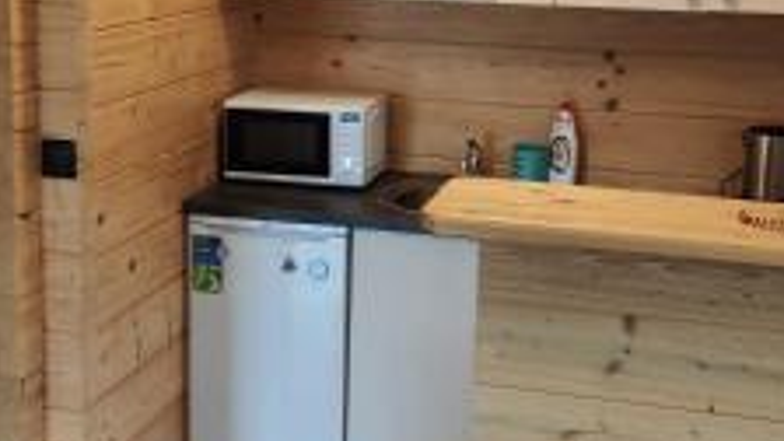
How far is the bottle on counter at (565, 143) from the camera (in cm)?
363.5
